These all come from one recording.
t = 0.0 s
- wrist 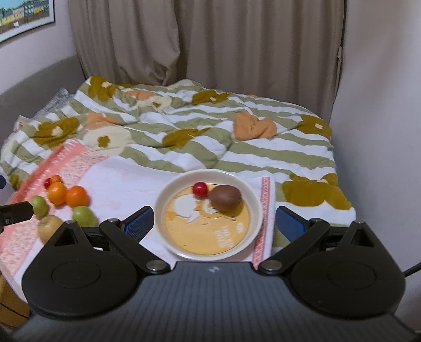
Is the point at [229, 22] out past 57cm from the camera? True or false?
True.
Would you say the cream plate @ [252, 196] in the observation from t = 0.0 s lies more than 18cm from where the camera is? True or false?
True.
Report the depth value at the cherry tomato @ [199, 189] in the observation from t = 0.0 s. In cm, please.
38.6
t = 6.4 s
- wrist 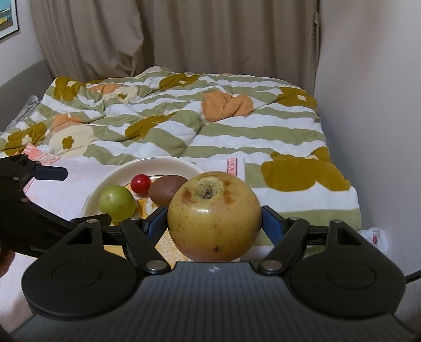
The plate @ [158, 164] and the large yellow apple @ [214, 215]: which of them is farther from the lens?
plate
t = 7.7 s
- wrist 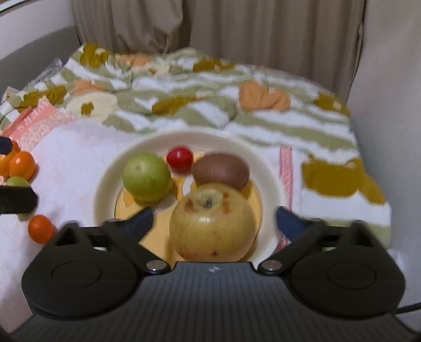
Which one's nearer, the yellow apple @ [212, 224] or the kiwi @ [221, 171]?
yellow apple
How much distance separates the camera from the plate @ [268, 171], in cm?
21.1
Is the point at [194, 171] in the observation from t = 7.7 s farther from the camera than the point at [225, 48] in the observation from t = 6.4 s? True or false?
False.
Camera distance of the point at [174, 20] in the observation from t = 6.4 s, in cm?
101.5
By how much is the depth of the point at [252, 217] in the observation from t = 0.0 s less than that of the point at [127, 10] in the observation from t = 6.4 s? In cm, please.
51.5
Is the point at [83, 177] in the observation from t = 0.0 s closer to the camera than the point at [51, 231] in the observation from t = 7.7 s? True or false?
False.
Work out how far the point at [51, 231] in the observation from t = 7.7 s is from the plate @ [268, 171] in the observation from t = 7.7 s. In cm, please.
26.2
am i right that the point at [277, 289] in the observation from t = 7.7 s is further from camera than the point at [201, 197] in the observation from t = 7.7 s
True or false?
False.
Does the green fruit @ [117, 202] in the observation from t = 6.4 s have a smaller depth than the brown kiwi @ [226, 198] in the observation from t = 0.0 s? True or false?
True.
